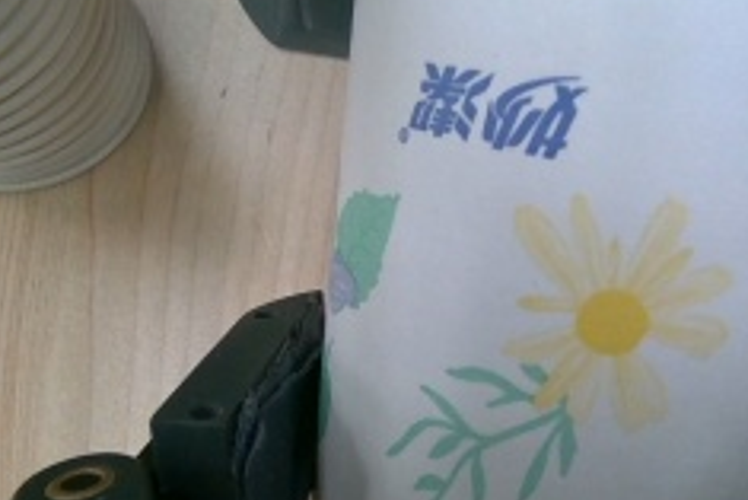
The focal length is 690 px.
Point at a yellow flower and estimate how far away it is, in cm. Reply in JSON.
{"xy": [625, 297], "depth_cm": 6.5}
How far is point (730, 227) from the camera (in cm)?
6.4
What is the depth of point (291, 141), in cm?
19.2
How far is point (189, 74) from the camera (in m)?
0.190
